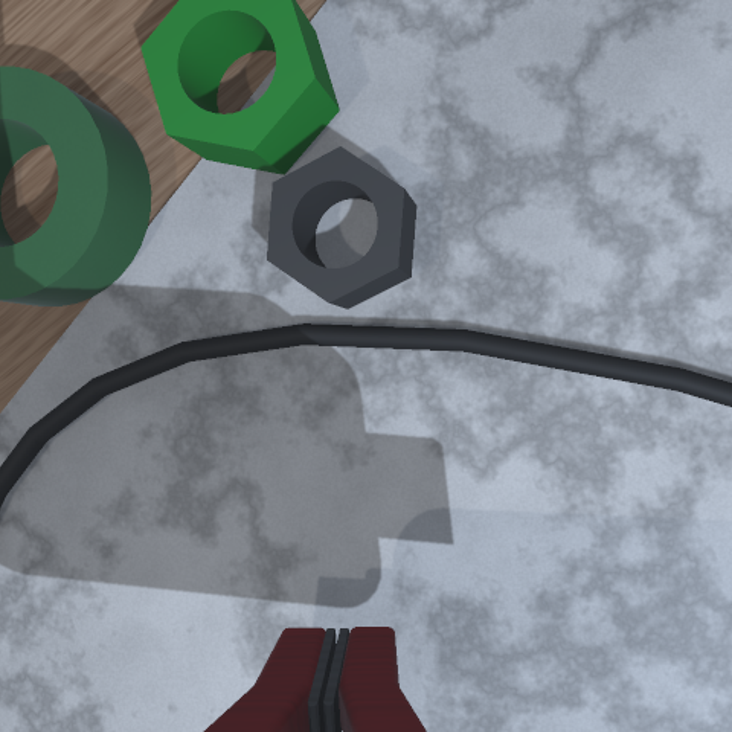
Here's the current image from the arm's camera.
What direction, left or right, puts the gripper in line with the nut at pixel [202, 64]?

My answer: left.

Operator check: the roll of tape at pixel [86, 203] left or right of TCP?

I'm going with left.

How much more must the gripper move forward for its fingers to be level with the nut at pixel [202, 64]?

0.058m.

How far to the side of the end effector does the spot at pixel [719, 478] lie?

Roughly 0.089m to the right.

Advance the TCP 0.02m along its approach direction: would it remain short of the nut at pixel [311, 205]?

Yes

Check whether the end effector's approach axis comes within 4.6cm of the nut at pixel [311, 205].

No

